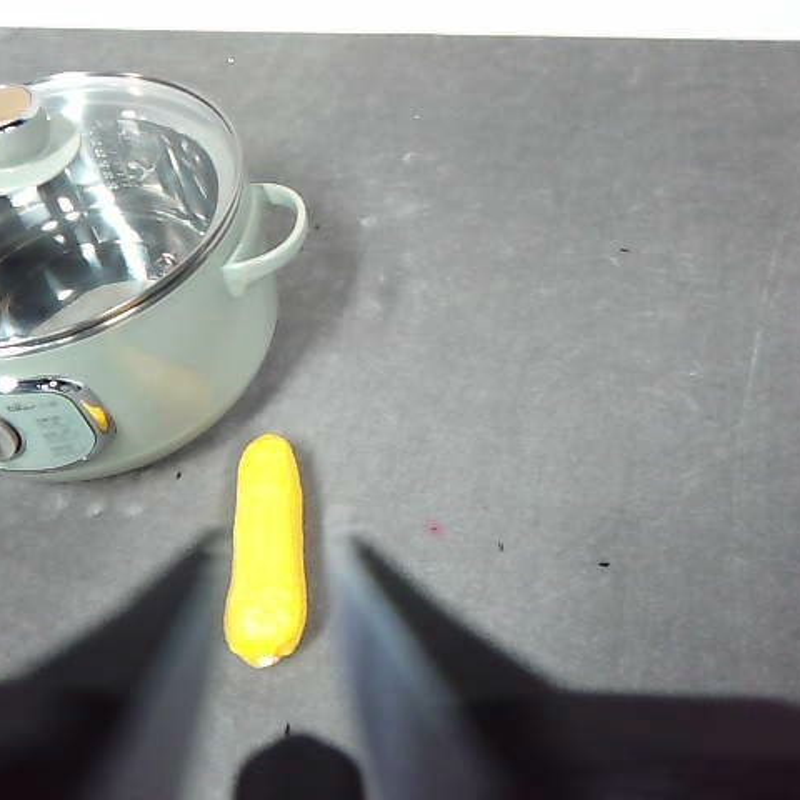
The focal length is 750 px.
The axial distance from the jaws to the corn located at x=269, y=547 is 22.0 centimeters.
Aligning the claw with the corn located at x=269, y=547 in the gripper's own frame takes 1.0 centimeters to the left and 14.1 centimeters down.
